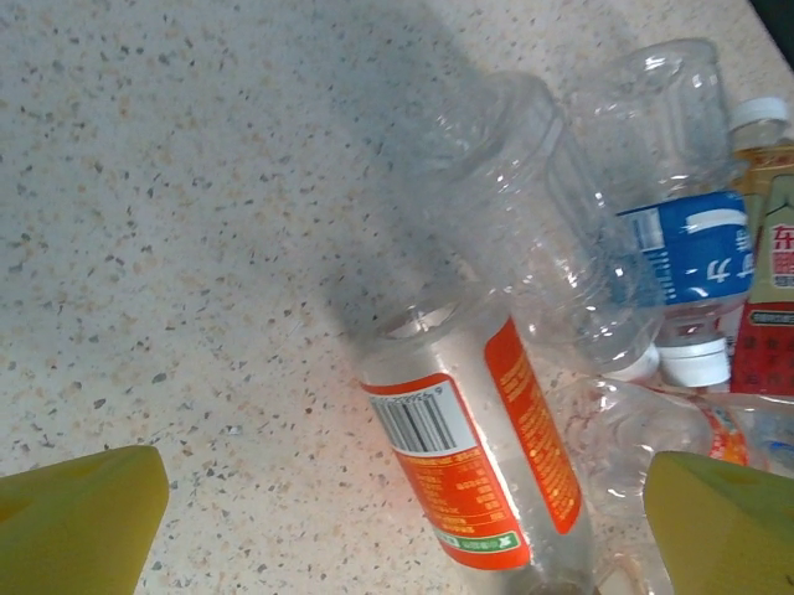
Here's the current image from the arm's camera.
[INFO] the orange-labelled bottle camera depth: 149 mm
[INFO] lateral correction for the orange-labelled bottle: 23 mm to the right
